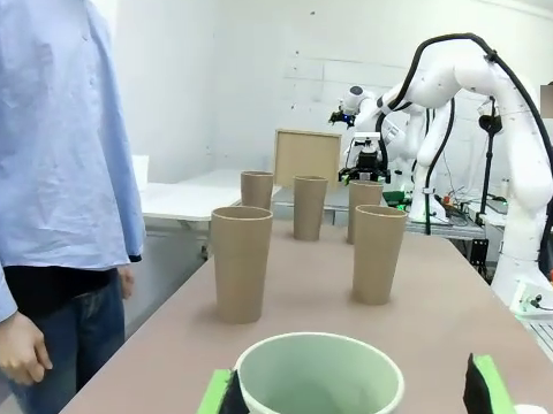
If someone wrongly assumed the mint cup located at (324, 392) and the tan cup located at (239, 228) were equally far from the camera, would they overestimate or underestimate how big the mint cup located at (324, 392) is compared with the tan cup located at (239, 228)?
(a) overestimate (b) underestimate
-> (a)
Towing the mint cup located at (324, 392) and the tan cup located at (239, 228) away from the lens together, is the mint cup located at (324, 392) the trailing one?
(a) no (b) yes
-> (b)
